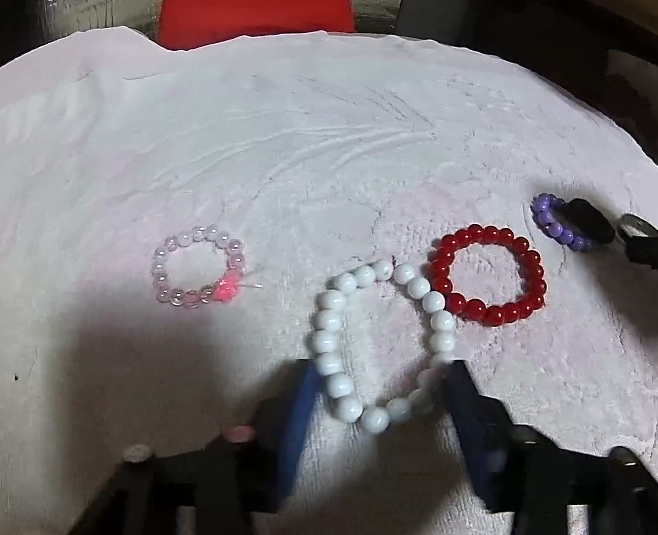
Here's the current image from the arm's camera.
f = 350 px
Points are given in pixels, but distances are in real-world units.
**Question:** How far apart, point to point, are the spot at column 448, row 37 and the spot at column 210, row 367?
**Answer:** Approximately 111.4 centimetres

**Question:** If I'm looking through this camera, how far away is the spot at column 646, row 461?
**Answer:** Approximately 9.2 centimetres

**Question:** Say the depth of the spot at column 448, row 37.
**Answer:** Approximately 85.8 centimetres

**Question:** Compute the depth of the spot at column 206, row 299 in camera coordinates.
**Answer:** Approximately 14.4 centimetres

